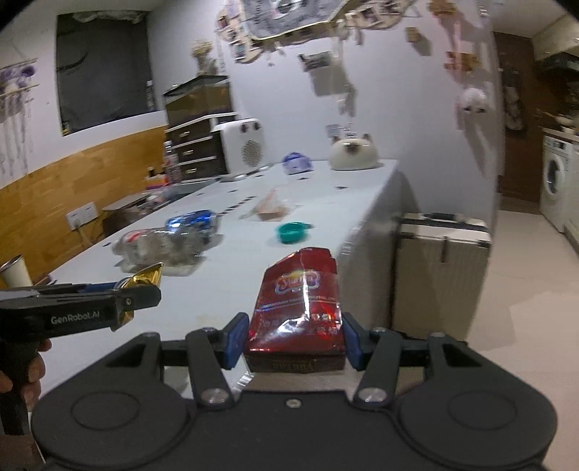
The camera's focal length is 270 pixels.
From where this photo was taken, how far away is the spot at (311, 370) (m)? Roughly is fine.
0.12 metres.
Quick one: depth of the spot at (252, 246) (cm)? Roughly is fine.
45 centimetres.
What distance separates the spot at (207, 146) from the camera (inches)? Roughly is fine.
42 inches.
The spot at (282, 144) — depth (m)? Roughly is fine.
1.16 metres.
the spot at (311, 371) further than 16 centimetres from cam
No.
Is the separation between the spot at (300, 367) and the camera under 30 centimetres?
Yes.
